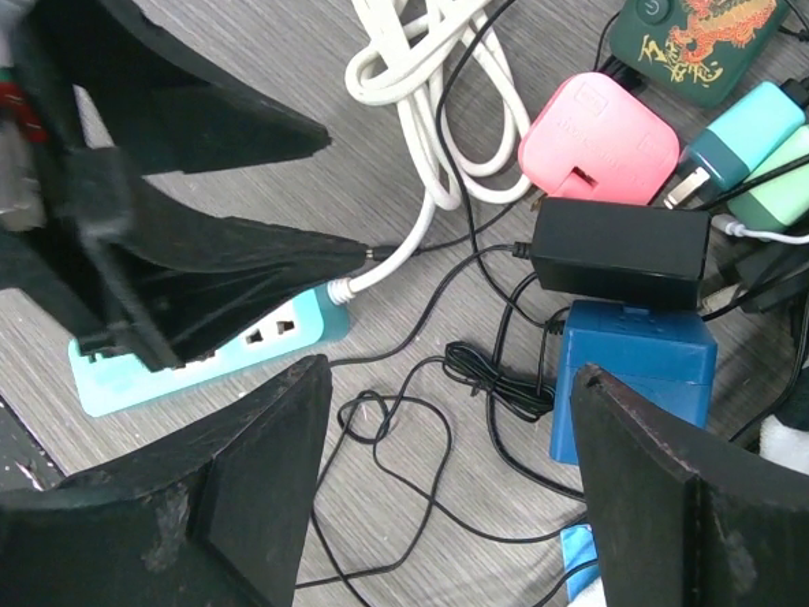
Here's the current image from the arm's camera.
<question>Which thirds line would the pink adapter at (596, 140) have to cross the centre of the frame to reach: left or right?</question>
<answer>left</answer>
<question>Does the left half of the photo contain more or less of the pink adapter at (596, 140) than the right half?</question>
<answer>less</answer>
